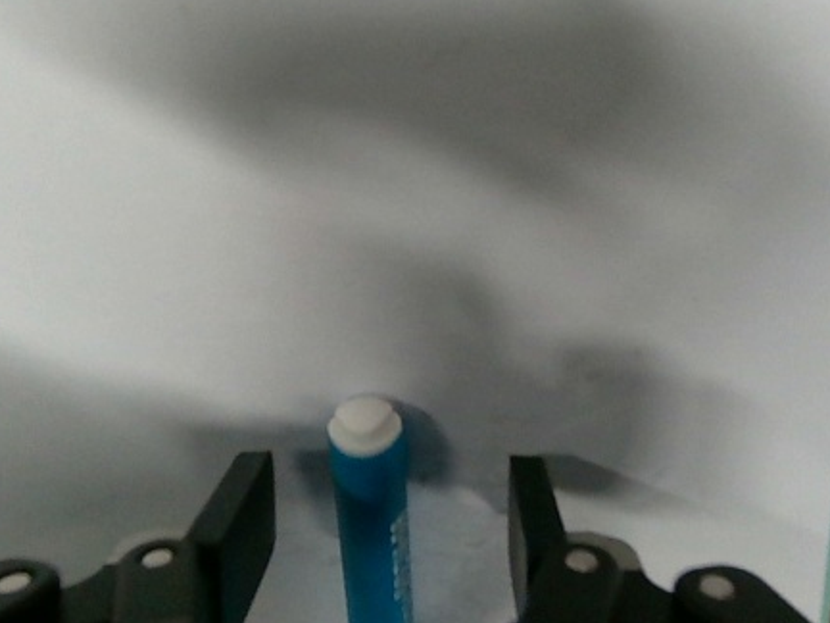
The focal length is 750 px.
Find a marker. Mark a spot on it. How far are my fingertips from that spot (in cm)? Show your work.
Where the fingertips would meet: pixel (395, 497), depth: about 16.4 cm
Marker: pixel (371, 550), depth: about 15.7 cm
Forward = object depth - fingertip depth = 15.7 - 16.4 = -0.7 cm
Right of the fingertips: about -0.5 cm
Down from the fingertips: about 0.9 cm
Total distance = sqrt(forward^2 + right^2 + down^2) = sqrt((-0.7)^2 + (-0.5)^2 + 0.9^2) = 1.2 cm
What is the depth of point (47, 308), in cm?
15.7
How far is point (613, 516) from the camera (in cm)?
16.5
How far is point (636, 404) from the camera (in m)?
0.155
